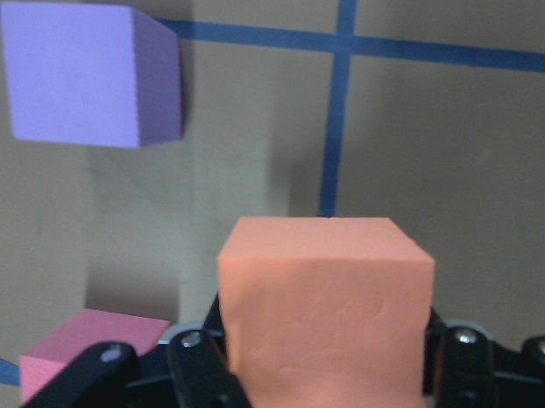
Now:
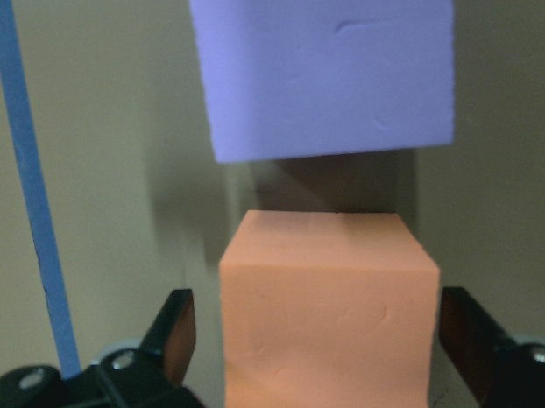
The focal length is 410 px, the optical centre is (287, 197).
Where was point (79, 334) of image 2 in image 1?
out of view
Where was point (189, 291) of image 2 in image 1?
on the gripper
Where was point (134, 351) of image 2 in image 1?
on the gripper
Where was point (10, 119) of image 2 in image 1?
out of view
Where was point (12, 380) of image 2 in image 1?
on the gripper
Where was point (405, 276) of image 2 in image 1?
moved
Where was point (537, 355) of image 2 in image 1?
on the gripper
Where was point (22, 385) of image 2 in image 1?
on the gripper
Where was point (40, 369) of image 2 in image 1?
on the gripper
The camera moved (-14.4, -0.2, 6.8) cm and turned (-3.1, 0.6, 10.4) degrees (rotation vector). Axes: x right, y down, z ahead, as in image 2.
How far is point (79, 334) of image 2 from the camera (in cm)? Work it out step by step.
Match in image 1: out of view, so can't triangulate
Estimated depth ≈ 20.5 cm
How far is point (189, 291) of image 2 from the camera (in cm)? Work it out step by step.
Match in image 1: it moves with the camera, so can't triangulate
Estimated depth ≈ 14.0 cm
